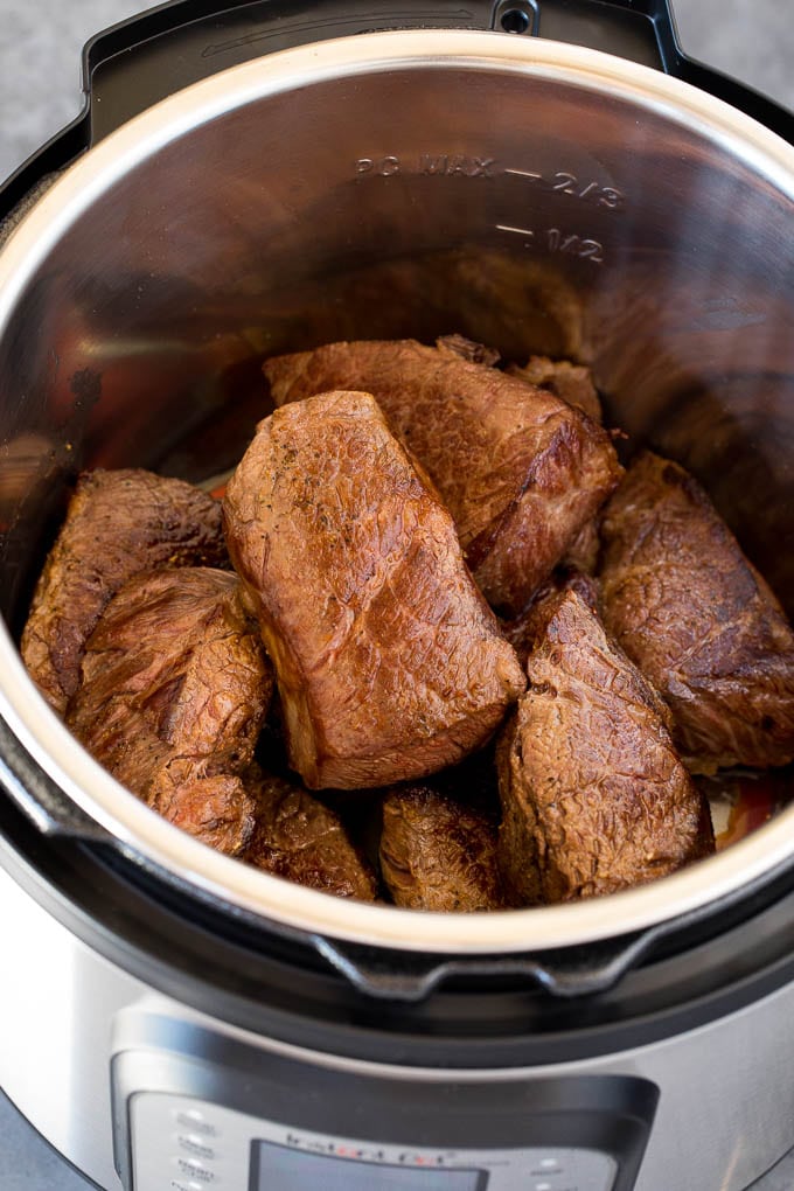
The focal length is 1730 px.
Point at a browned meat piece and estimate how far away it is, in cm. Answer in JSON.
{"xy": [363, 600], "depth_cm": 53.3}
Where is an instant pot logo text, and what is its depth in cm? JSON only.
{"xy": [366, 1151], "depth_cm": 46.2}
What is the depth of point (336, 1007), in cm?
44.5
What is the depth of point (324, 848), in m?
0.554
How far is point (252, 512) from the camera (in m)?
0.549
